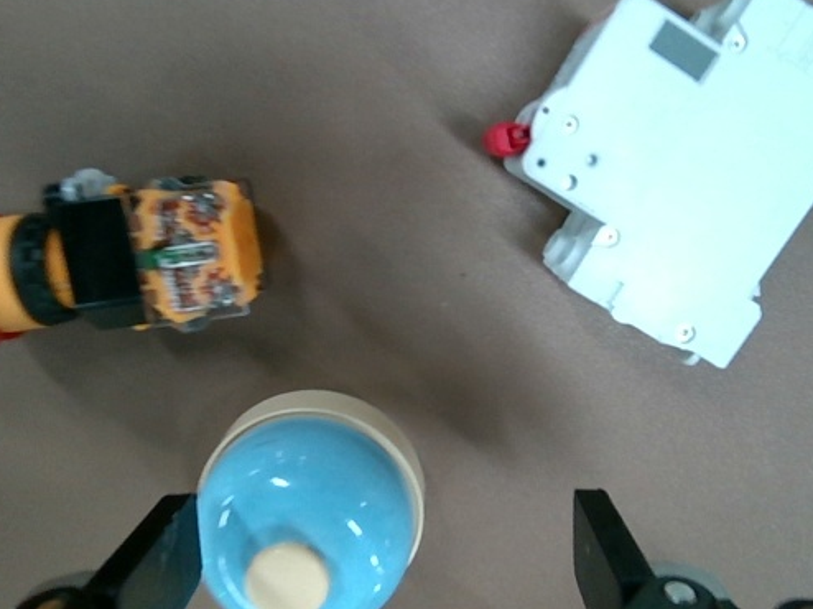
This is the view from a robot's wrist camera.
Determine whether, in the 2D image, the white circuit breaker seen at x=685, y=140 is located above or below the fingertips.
Above
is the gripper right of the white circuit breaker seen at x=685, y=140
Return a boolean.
False
